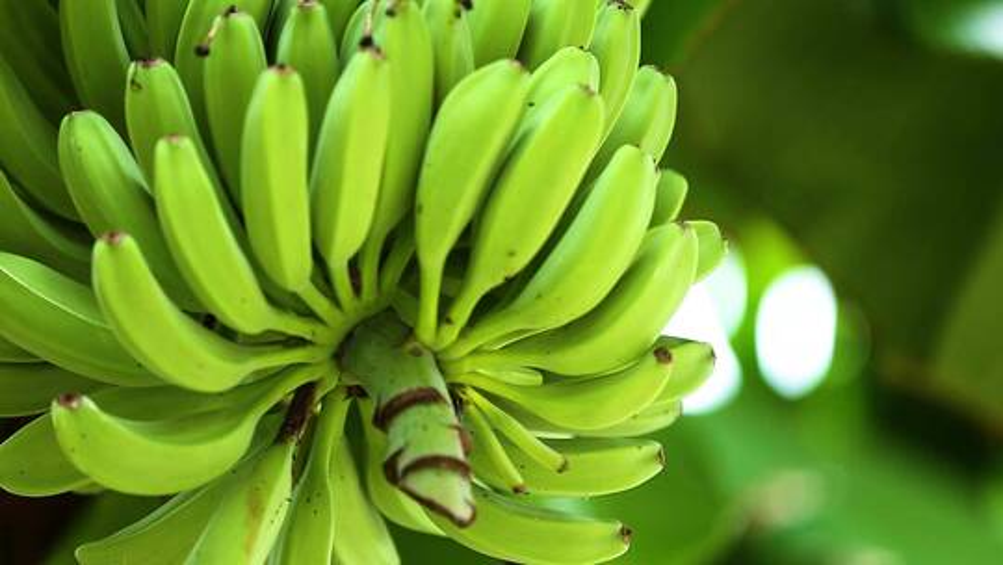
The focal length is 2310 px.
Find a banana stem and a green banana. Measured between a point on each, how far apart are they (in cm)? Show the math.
Banana stem: at (413, 417), depth ≈ 111.2 cm
Green banana: at (463, 170), depth ≈ 113.5 cm
Gap in the image plane ≈ 12.2 cm
Depth gap = 113.5 − 111.2 = 2.3 cm
Total distance = √(gap in the image plane² + depth gap²) = √(12.2² + 2.3²) = 12.4 cm
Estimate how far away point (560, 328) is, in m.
1.21
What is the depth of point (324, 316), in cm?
118.0
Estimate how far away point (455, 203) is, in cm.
114.2
